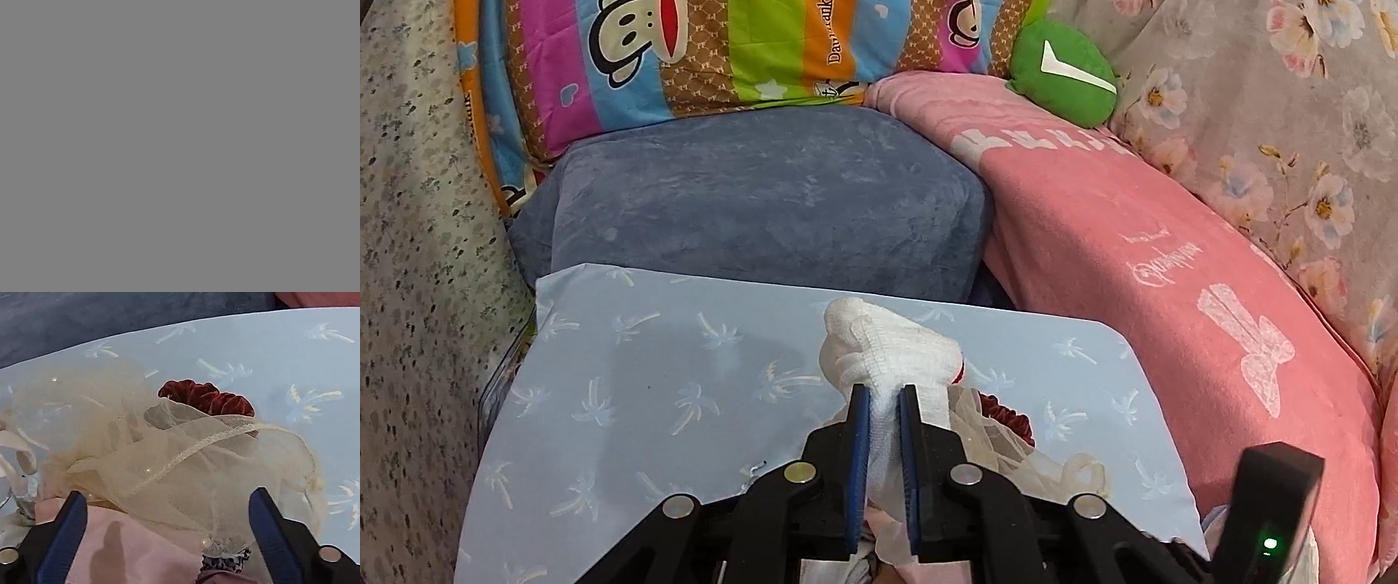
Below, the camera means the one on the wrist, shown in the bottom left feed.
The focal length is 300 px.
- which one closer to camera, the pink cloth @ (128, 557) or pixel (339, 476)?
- It looks like the pink cloth @ (128, 557) is nearer.
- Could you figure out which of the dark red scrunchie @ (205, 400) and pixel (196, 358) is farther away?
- It would be pixel (196, 358).
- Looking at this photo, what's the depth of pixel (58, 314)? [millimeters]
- Pixel (58, 314) sits about 446mm away.
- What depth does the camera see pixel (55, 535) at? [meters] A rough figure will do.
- It's roughly 0.08m from the lens.
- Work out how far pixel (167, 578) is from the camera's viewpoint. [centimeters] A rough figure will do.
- I'd estimate 13cm.
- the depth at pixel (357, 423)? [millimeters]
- I'd say 209mm.
